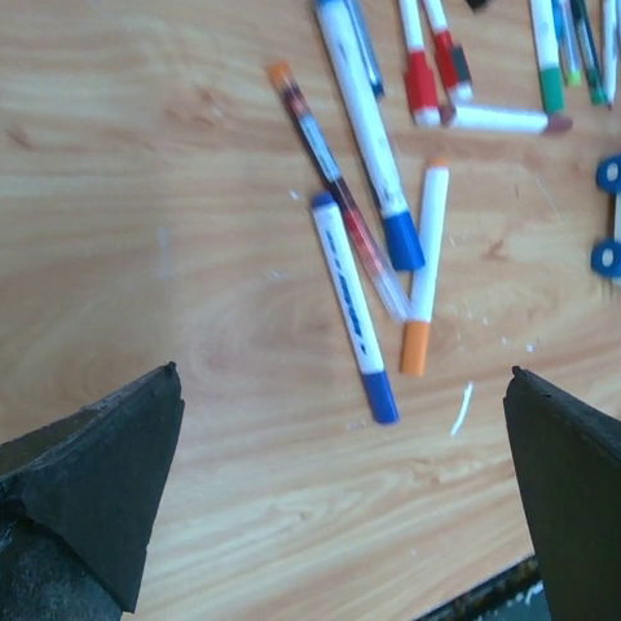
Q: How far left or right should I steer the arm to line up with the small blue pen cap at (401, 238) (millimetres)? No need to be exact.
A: Roughly 29 millimeters right for the small blue pen cap at (401, 238).
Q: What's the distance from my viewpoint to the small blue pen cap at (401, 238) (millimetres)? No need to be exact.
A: That's 295 millimeters.
